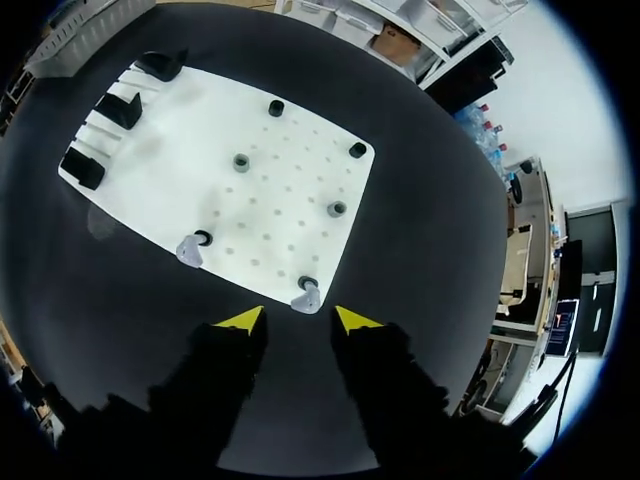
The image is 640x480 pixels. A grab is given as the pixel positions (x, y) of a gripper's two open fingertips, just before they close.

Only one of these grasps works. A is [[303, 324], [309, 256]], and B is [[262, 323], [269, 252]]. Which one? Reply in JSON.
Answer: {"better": "A", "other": "misses"}

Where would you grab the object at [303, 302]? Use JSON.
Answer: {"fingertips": [[271, 318], [332, 266]]}

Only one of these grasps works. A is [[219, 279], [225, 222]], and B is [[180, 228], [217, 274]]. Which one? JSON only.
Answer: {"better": "B", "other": "slips"}

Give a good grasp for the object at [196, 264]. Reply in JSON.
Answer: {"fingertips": [[173, 241], [225, 253]]}

